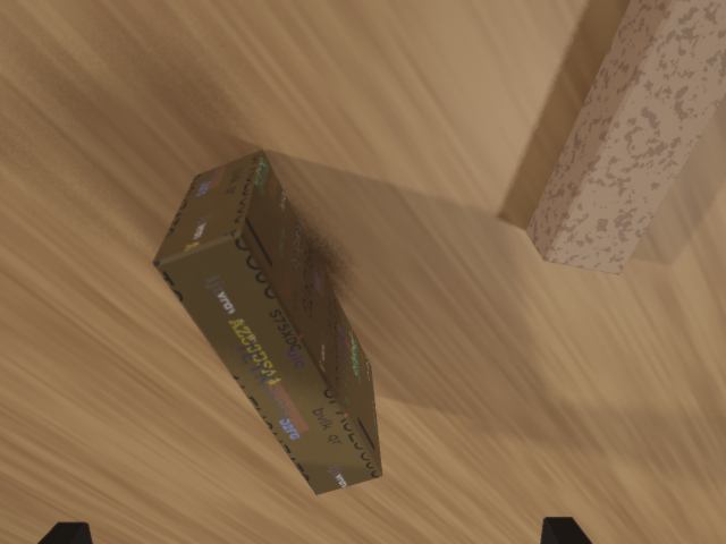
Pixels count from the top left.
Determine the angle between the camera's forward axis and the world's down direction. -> 33°
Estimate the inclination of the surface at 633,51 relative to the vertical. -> 0°
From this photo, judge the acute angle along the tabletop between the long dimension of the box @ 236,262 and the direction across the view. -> 70°
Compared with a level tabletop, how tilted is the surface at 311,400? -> 0°
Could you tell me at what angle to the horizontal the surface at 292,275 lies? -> 90°
